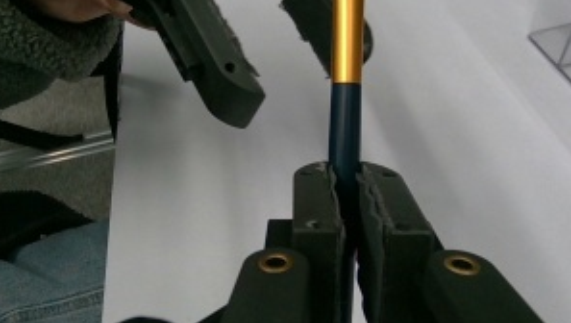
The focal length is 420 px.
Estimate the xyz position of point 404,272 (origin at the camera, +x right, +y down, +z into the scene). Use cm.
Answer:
(2.0, 1.8, 6.8)

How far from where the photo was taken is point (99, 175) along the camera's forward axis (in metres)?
1.137

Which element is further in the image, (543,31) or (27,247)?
(27,247)

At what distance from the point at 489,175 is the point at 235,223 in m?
0.146

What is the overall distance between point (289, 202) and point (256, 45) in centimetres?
16.0

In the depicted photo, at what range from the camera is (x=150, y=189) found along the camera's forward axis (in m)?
0.265

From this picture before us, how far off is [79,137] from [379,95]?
1.147 meters

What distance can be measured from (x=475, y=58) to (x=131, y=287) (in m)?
0.268

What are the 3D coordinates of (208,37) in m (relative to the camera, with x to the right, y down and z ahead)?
(-0.021, -0.034, 0.114)

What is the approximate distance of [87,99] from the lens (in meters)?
1.358

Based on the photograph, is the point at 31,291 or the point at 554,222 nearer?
the point at 554,222

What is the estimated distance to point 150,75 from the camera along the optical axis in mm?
341

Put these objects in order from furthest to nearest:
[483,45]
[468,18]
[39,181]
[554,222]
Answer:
1. [39,181]
2. [468,18]
3. [483,45]
4. [554,222]

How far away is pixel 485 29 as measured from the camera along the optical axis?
0.311 metres

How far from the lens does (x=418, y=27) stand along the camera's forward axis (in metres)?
0.326

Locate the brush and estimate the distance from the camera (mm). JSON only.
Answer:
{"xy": [347, 50], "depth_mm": 86}

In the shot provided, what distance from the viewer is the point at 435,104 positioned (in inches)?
10.67

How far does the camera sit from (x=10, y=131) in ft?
3.727
